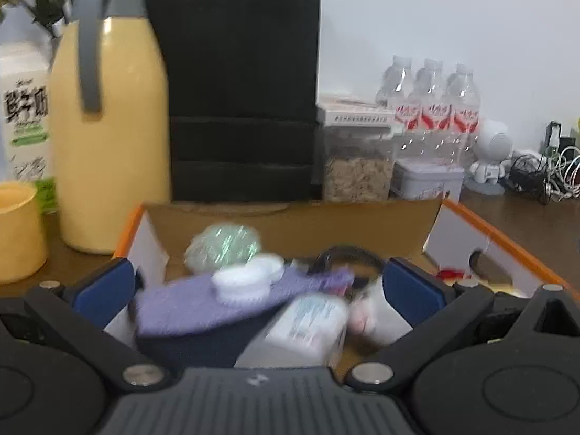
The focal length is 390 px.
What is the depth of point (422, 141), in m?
0.609
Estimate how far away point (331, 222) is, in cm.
39.1
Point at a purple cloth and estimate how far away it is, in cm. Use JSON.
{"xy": [187, 307], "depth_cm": 24.1}
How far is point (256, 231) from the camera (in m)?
0.384
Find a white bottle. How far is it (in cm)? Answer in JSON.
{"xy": [304, 329], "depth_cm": 20.4}
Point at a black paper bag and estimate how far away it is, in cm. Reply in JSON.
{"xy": [240, 87], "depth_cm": 51.1}
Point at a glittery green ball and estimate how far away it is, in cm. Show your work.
Position in the image: (221, 243)
Endpoints: (183, 255), (259, 236)
Size in pixels = √((259 − 183)² + (255 − 236)²) = 78 px
Real size ≈ 7.0 cm
Distance = focal length × real size / size in pixels = 390 × 7.0 / 78 = 35.0 cm
